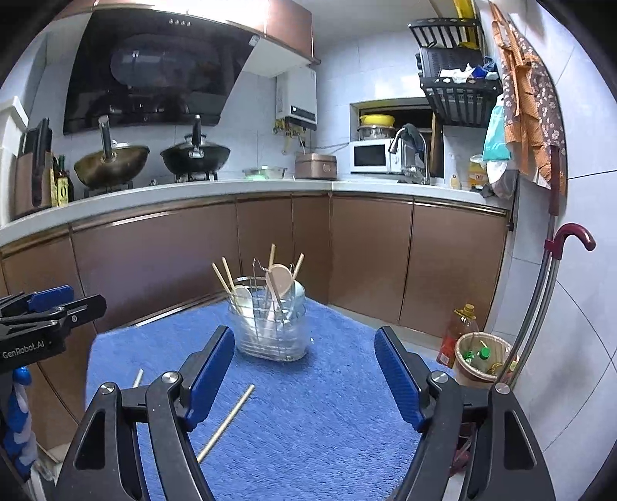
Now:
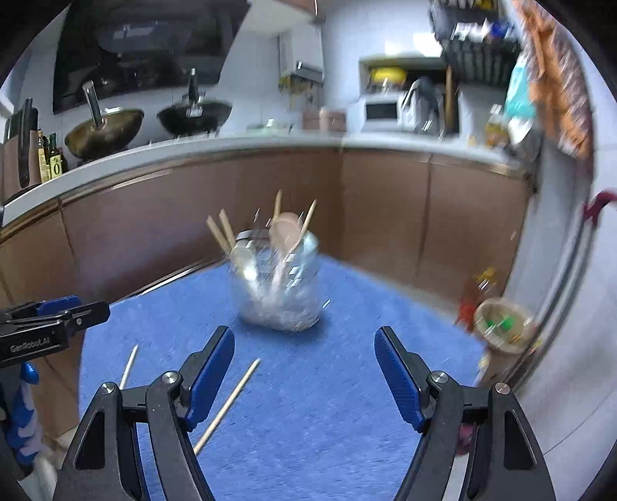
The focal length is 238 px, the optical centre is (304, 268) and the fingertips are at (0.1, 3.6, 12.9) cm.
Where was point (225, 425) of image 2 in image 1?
[225, 437]
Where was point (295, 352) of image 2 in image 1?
[286, 379]
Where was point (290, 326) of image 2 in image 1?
[282, 357]
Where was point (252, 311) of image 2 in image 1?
[249, 344]
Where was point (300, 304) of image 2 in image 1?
[291, 339]
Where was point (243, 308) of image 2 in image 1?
[241, 340]
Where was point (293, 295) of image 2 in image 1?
[285, 331]
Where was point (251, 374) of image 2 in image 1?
[247, 397]
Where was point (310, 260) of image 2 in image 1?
[299, 302]
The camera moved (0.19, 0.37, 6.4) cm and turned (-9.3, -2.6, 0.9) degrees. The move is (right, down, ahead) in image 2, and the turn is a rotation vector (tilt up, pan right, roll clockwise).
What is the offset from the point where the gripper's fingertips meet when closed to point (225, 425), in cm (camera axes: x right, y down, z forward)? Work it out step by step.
Match in image 1: (225, 437)
Lens distortion: too large to triangulate
Estimated depth ≈ 22.4 cm
Right of the camera ≈ -9.4 cm
Down from the camera ≈ 18.6 cm
From the fingertips = (right, down, depth) - fingertips = (-9.4, 18.6, 22.4) - (0.1, 3.6, 12.9) = (-9.5, 15.0, 9.5) cm
Between the fingers? no
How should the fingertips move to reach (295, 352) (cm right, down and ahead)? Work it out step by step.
Match in image 1: (286, 379)
Lens distortion: too large to triangulate
Estimated depth ≈ 33.3 cm
Right of the camera ≈ -1.3 cm
Down from the camera ≈ 12.4 cm
From the fingertips = (right, down, depth) - fingertips = (-1.3, 12.4, 33.3) - (0.1, 3.6, 12.9) = (-1.4, 8.8, 20.4) cm
Between the fingers? no
